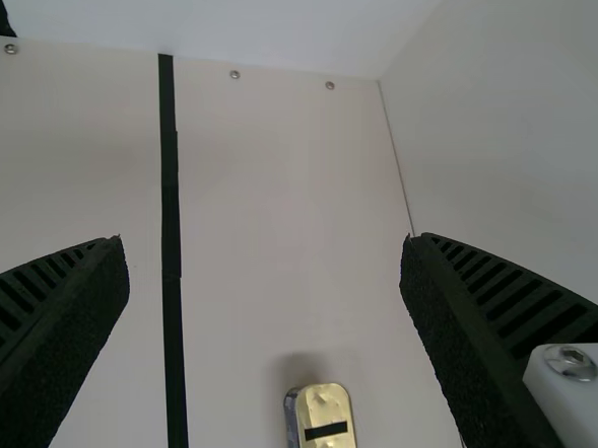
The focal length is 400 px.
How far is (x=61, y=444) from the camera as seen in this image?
1.100ft

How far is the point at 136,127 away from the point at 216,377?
29.3 centimetres

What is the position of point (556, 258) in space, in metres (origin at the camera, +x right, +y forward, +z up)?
(0.235, 0.364, -0.032)

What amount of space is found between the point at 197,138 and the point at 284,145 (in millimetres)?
111

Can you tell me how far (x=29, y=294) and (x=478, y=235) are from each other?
0.443 meters

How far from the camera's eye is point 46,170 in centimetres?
40.8

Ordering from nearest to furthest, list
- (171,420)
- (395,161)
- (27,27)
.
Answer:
(171,420), (27,27), (395,161)

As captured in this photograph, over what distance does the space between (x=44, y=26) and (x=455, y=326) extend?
542 mm

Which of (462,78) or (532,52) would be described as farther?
(462,78)

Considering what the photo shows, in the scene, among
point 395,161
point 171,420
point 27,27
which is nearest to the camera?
point 171,420

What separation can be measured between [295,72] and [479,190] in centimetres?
30.0

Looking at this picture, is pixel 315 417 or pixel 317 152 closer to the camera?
pixel 315 417

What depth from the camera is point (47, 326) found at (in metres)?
0.076

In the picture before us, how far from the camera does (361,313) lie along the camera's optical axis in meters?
0.472

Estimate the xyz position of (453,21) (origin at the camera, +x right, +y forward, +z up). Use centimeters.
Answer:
(18.4, 47.3, 24.2)

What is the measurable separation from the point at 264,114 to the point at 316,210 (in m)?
0.147

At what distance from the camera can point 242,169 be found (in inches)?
19.12

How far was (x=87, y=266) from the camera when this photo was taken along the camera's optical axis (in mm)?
95

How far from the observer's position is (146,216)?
42.7 cm

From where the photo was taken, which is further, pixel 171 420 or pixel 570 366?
pixel 171 420

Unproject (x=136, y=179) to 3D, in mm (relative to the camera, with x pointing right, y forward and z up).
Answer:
(-180, 437, 49)

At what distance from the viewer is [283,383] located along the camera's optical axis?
0.414 meters

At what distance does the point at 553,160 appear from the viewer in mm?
365
